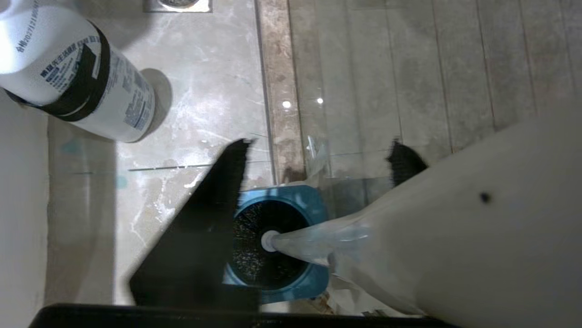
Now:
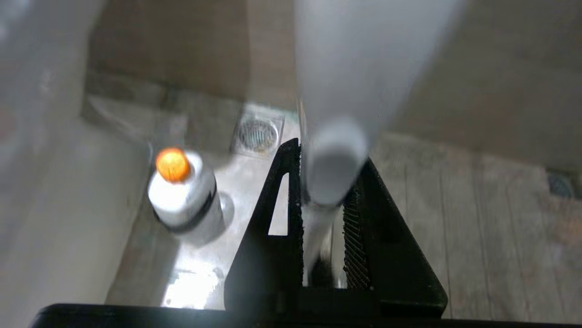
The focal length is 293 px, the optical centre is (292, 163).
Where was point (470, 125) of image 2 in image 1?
out of view
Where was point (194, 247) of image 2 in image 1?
[130, 141]
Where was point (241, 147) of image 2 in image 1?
[158, 3]
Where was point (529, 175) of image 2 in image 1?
out of view
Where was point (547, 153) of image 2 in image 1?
out of view
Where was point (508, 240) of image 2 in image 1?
[519, 56]
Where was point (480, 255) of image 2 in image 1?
[485, 81]
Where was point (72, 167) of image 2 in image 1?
out of view
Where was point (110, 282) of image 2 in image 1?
[42, 200]
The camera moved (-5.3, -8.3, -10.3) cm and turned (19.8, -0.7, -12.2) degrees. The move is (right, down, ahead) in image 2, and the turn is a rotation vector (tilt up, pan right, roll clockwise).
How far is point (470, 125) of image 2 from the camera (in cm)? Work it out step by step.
Same point in image 1: out of view, so can't triangulate
Depth ≈ 59.3 cm
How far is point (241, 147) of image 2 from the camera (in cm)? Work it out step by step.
Same point in image 1: (158, 3)
Lens distortion: small
With the camera's turn undone = (158, 3) rotated by (-19.8, 0.7, 12.2) degrees = (201, 97)
Parallax in y = 97 - 147 = -50 px
Pixels from centre = 97 - 163 = -66 px
Depth = (focal length × move down - pixels from centre × move ahead) / parallax = (293 × (-8.3) - (-66) × (-10.3)) / (-50) = (-2431.9 - 679.8) / (-50) = -3111.7 / (-50) = 62.2 cm
